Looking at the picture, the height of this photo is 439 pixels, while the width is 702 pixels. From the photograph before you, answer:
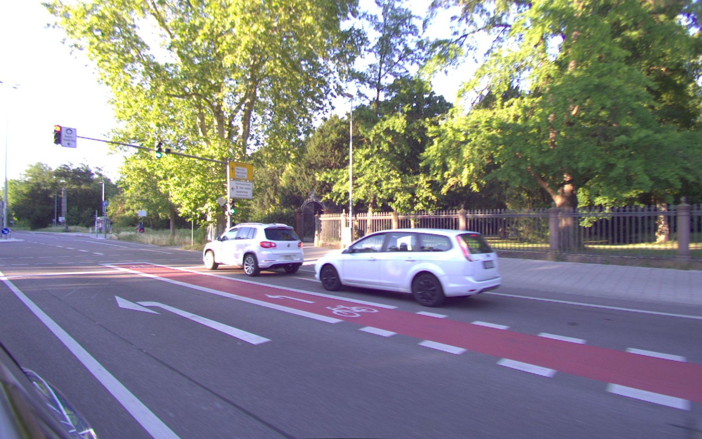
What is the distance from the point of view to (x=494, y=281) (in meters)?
6.90

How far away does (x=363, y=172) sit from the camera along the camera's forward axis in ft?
72.2

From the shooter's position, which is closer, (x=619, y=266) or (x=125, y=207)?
(x=619, y=266)

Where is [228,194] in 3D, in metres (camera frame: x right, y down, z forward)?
(-8.15, -1.60, 25.45)

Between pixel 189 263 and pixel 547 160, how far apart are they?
49.1ft

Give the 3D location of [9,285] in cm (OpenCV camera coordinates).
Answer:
(-846, 164, 917)

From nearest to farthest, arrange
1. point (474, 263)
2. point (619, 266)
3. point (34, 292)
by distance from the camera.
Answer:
point (474, 263) → point (34, 292) → point (619, 266)

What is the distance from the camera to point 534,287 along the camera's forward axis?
9.84 m

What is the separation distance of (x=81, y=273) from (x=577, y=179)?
59.8 ft

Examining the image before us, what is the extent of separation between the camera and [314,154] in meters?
43.3

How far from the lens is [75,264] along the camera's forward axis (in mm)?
14824

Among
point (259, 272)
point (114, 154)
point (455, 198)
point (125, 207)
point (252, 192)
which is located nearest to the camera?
point (259, 272)

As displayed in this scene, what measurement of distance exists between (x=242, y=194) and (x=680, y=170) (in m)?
20.3

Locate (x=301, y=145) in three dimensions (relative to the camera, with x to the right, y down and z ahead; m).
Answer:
(-3.45, -5.55, 28.78)

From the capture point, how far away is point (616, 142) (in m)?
13.4

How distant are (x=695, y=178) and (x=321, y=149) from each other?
34.4m

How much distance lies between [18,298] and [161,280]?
3.23m

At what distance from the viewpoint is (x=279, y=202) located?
53.0 meters

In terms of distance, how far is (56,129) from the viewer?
16.1m

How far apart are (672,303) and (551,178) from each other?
7.61 m

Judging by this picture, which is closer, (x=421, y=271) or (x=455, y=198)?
(x=421, y=271)

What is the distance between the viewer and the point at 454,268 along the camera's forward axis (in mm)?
6676
